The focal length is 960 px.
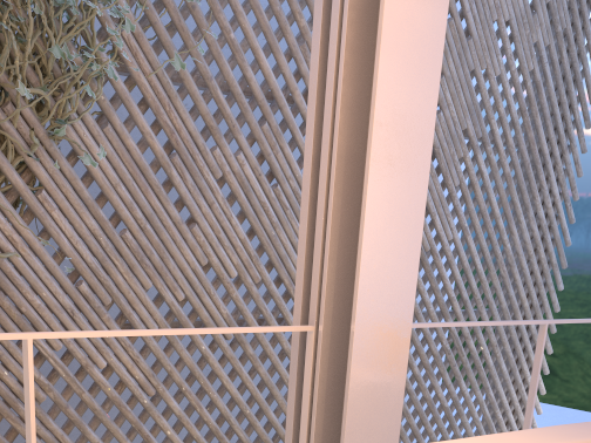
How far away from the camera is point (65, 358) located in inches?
128

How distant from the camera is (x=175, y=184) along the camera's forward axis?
3540 millimetres

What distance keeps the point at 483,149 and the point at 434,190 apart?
50 centimetres

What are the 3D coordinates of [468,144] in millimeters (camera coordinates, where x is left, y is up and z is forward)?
(-783, 309, 4960)

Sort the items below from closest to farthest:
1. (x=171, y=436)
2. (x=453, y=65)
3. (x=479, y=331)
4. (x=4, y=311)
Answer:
(x=4, y=311) < (x=171, y=436) < (x=453, y=65) < (x=479, y=331)

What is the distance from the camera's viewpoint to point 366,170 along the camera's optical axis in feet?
5.75

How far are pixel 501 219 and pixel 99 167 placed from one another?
7.93ft

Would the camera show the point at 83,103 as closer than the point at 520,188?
Yes

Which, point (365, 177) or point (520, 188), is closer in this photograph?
point (365, 177)

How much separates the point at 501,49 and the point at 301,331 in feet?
11.6

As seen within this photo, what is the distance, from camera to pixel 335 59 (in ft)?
5.97

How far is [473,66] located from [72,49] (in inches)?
83.4

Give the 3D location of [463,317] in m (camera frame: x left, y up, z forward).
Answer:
(-0.84, -0.45, 5.06)

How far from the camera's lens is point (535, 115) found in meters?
5.26

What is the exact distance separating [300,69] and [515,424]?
2.45 metres

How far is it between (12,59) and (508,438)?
2.04 metres

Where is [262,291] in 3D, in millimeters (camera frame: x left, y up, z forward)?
(178, -351, 5548)

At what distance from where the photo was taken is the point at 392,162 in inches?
70.2

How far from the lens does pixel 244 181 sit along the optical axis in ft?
12.4

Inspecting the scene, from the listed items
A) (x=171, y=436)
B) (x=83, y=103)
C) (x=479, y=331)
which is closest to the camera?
(x=83, y=103)

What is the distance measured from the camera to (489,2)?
4.86 metres

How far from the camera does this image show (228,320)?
3737mm

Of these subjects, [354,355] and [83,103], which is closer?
[354,355]
